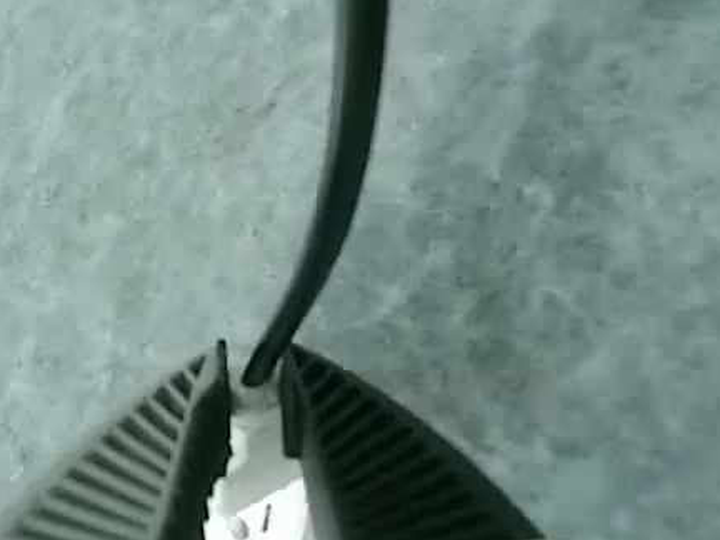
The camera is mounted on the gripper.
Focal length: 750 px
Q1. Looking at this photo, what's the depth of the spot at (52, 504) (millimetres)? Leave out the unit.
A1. 89

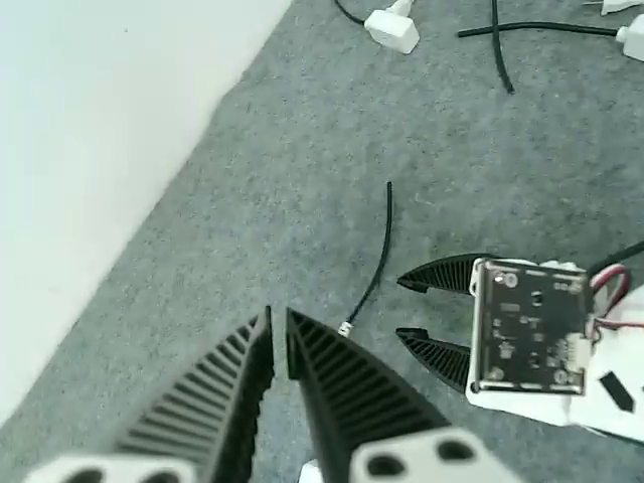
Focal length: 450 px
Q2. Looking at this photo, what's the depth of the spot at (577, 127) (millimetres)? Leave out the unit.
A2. 329

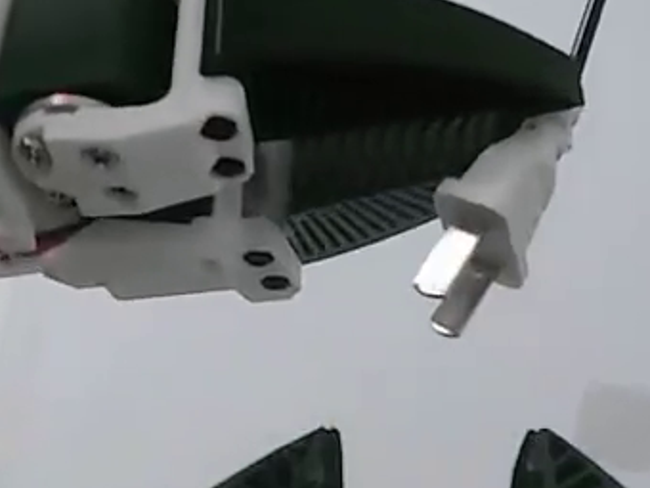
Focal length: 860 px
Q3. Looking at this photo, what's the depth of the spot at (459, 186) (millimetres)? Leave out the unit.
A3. 126

